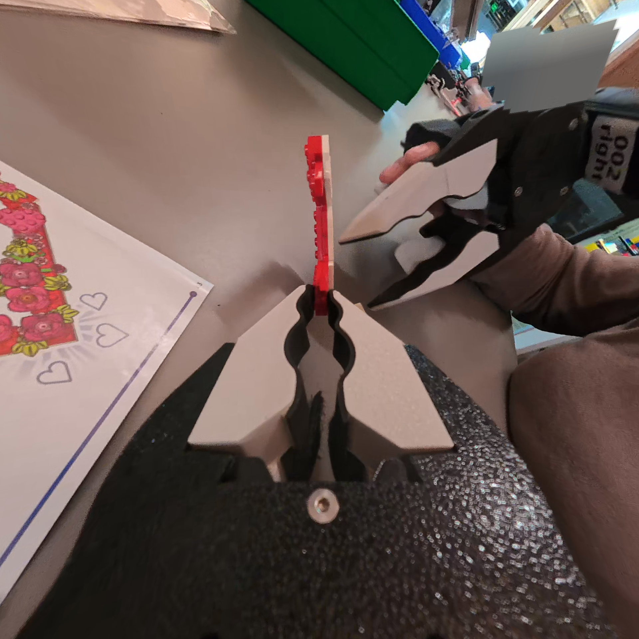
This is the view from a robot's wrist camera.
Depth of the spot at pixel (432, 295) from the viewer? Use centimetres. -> About 29.5 centimetres
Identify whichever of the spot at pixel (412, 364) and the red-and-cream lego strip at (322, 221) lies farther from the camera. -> The red-and-cream lego strip at (322, 221)
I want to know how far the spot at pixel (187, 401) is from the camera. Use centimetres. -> About 7.4 centimetres
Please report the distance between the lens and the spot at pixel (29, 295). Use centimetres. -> About 10.0 centimetres
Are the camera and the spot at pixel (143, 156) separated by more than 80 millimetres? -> Yep
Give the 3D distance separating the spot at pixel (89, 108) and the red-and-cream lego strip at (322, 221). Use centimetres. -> About 14.4 centimetres
